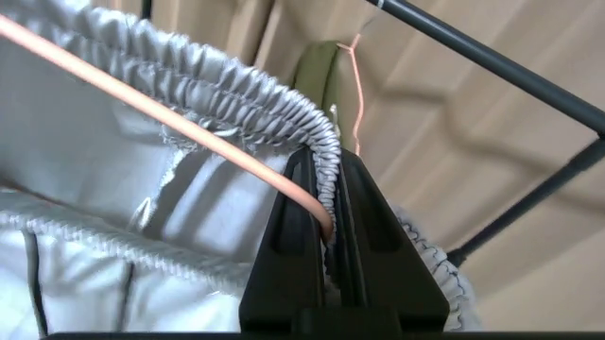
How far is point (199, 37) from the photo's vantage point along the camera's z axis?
0.672 metres

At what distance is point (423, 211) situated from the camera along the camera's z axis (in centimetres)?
78.6
